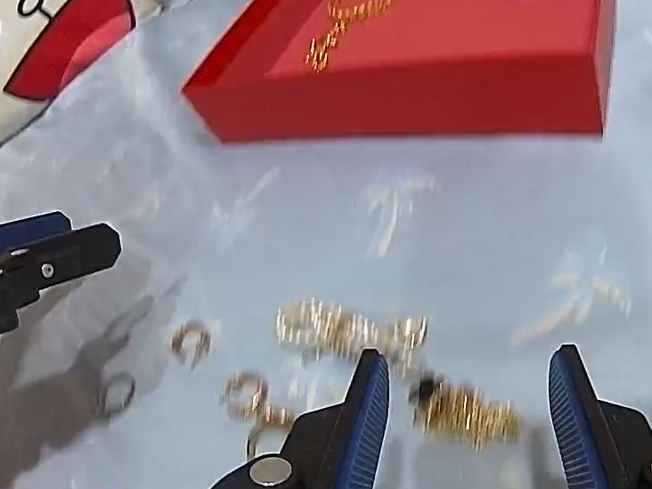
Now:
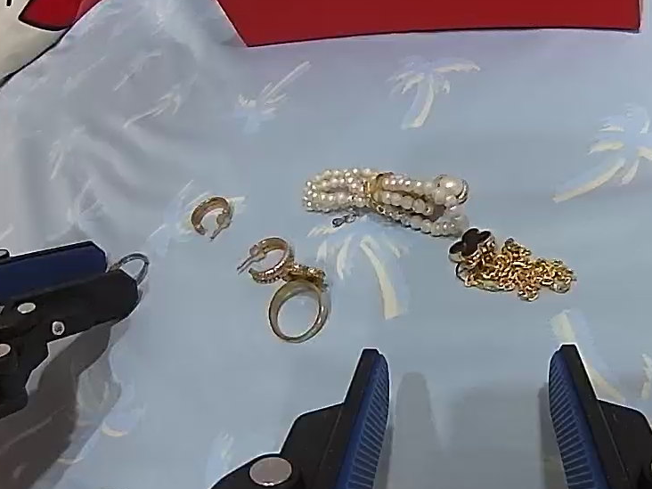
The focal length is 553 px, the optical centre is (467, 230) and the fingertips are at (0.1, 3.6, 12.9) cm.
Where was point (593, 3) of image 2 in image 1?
[556, 111]
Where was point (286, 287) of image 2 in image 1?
[261, 427]
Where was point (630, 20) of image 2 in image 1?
[594, 129]
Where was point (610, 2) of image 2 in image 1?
[573, 110]
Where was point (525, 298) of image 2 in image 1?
[476, 450]
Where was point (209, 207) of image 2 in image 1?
[188, 332]
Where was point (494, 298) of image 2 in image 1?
[450, 447]
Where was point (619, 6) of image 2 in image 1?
[582, 115]
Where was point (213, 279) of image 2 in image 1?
[194, 409]
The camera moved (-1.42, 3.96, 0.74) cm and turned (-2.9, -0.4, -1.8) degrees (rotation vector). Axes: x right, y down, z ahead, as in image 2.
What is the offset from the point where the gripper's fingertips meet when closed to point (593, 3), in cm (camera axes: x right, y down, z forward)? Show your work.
In image 1: (556, 111)
Lens distortion: too large to triangulate
Depth ≈ 23.3 cm
Right of the camera ≈ 5.7 cm
Down from the camera ≈ -10.4 cm
From the fingertips = (right, down, depth) - fingertips = (5.7, -10.4, 23.3) - (0.1, 3.6, 12.9) = (5.6, -14.0, 10.4) cm
Between the fingers? no
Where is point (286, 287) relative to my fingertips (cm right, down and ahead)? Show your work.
In image 1: (261, 427)
Lens distortion: too large to triangulate
Depth ≈ 17.8 cm
Right of the camera ≈ -6.1 cm
Down from the camera ≈ 1.9 cm
From the fingertips = (right, down, depth) - fingertips = (-6.1, 1.9, 17.8) - (0.1, 3.6, 12.9) = (-6.2, -1.7, 4.9) cm
Between the fingers? no
